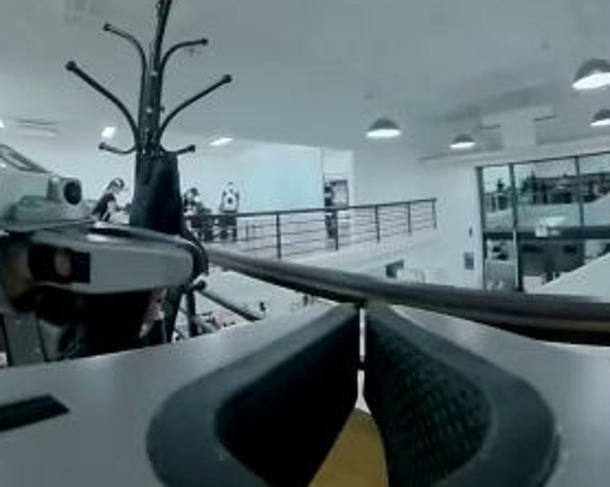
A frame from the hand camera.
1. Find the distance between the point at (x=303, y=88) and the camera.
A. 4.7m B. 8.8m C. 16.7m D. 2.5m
A.
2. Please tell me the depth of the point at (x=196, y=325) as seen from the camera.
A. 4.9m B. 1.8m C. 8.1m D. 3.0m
B.
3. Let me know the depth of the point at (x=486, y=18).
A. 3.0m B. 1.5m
A.
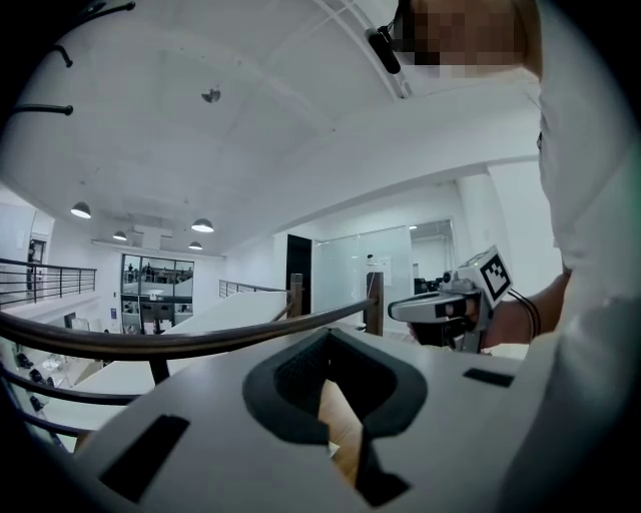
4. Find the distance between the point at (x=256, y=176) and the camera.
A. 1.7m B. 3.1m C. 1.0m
B.
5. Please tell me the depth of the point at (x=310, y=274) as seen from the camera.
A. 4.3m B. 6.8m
A.
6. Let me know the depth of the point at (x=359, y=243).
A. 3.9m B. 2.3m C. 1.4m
A.
